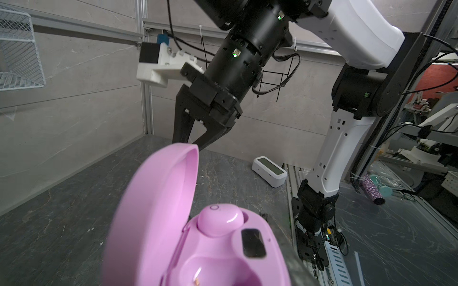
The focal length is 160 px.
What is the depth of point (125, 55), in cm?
65.9
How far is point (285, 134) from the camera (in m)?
0.724
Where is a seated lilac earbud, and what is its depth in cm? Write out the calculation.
Location: (217, 220)
Edge pixels: (197, 221), (243, 219)
Size in pixels = sqrt((243 - 197)^2 + (221 - 219)^2) = 46 px
Actual size: about 2.1 cm
Depth = focal length * actual size / size in pixels = 160 * 2.1 / 46 = 7.3 cm
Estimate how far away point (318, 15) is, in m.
0.188
